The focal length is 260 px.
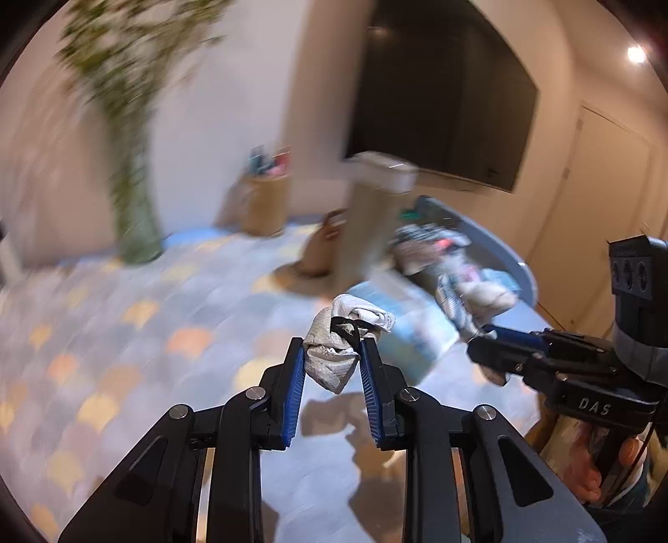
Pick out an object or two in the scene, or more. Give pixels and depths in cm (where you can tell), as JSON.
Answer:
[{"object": "patterned tablecloth", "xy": [125, 334], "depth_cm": 22.9}, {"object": "glass vase", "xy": [136, 226]}, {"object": "black band", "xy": [355, 336]}]

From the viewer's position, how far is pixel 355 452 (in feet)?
0.63

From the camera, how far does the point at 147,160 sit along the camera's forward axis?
28.3cm

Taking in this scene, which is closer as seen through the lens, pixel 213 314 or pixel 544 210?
pixel 213 314

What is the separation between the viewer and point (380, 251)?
31.0 cm

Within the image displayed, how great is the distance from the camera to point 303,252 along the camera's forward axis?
14.21 inches

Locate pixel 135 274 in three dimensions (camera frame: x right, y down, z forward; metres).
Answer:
(-0.297, -0.007, 0.309)

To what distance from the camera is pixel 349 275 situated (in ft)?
1.06

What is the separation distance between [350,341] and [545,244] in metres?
2.67

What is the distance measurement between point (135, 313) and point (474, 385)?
1.440ft

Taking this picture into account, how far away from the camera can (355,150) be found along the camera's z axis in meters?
0.42

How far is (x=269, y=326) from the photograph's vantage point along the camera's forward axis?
29.4 centimetres

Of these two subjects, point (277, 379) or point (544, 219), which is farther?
point (544, 219)

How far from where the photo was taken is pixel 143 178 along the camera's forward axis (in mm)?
295

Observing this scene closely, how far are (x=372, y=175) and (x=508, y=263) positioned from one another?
446mm

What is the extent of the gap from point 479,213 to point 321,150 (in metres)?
0.88

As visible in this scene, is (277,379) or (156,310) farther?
(156,310)

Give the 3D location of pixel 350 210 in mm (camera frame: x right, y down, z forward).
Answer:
(22, -79, 291)
